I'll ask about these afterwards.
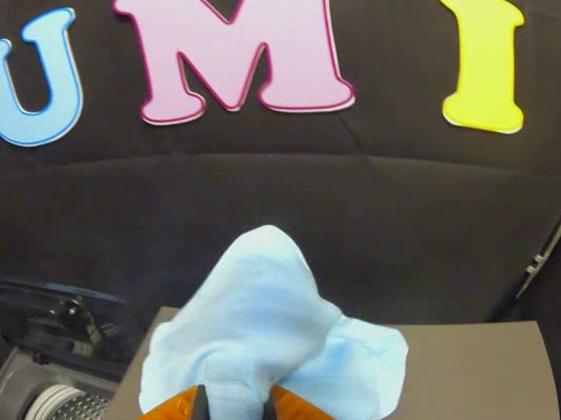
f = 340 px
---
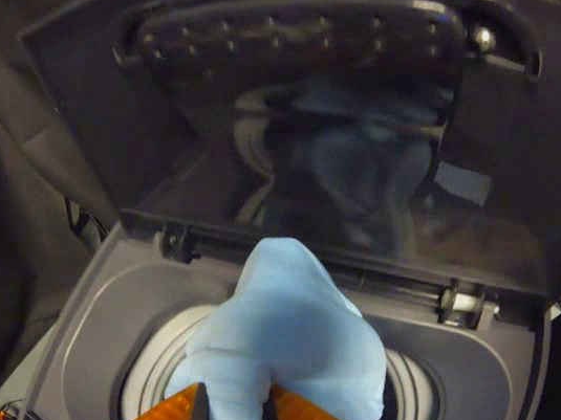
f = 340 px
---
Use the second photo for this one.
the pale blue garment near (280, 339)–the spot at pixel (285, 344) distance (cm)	0.3
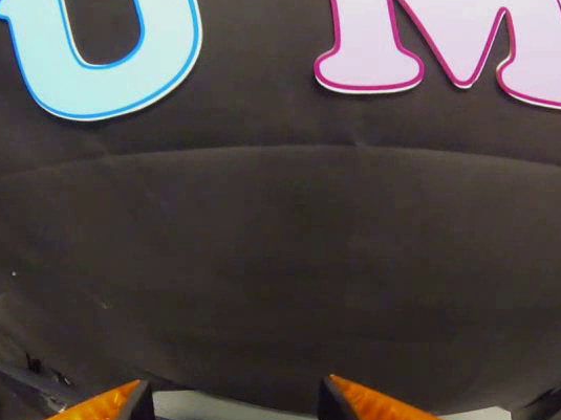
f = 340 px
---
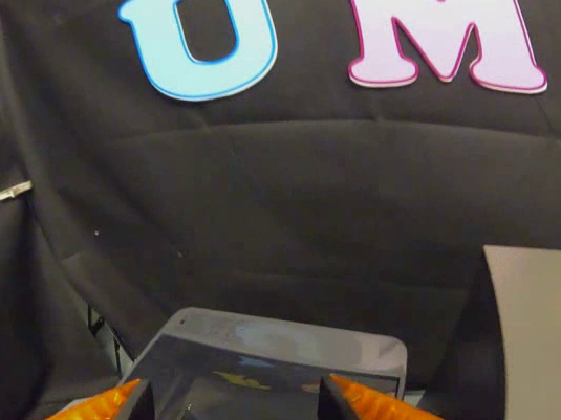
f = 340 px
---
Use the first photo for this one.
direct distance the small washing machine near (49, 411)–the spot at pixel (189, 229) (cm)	54.5
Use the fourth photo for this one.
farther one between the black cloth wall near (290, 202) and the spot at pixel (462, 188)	black cloth wall near (290, 202)
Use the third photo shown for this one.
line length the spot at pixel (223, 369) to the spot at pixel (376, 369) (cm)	33.0
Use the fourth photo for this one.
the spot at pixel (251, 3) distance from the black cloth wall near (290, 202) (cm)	45.1
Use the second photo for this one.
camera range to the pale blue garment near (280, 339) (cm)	14.3
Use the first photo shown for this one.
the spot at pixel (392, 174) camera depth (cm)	58.3
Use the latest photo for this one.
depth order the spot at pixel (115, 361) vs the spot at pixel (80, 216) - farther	spot at pixel (115, 361)
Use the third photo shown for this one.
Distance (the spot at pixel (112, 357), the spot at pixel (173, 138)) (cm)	69.5
